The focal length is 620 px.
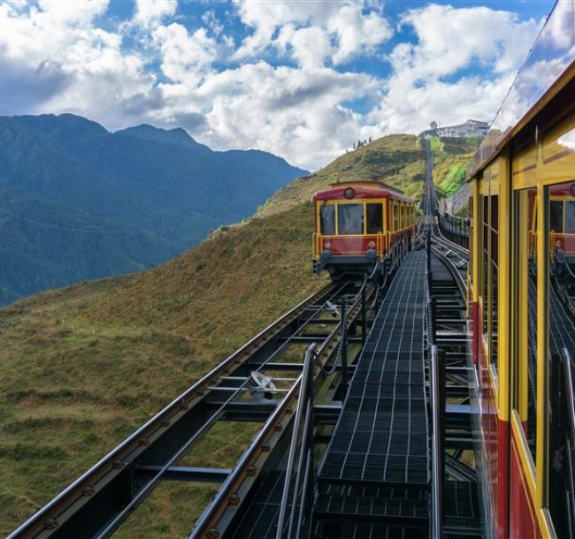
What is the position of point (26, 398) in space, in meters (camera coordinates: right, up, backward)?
(-8.73, -4.33, -20.86)

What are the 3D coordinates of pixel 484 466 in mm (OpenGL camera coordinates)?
(1394, -1400, -4426)

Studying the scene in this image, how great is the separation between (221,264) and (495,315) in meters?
32.4

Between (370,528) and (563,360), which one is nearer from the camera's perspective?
(563,360)

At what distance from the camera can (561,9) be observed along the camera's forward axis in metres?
1.42

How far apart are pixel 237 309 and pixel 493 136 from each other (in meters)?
25.2

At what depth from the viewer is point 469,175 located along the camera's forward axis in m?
6.05

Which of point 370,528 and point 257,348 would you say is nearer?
point 370,528

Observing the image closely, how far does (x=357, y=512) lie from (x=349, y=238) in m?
11.7

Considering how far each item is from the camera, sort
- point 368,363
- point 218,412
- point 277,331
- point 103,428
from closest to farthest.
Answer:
point 218,412 < point 368,363 < point 277,331 < point 103,428

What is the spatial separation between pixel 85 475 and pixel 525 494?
3527mm

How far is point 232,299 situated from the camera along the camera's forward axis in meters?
29.9

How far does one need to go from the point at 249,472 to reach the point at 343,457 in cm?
112

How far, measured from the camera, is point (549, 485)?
1.96 meters

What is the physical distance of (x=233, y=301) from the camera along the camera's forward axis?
29.5 m

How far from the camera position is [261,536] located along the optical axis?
15.4 ft

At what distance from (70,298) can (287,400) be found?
36047mm

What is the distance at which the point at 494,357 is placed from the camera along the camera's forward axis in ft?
12.1

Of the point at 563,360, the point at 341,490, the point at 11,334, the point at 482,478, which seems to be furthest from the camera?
the point at 11,334

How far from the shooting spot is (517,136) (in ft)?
8.59

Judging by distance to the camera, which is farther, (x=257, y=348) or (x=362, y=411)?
(x=257, y=348)

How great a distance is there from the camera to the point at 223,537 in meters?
4.46

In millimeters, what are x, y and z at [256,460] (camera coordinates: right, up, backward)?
(-282, -1721, -5613)
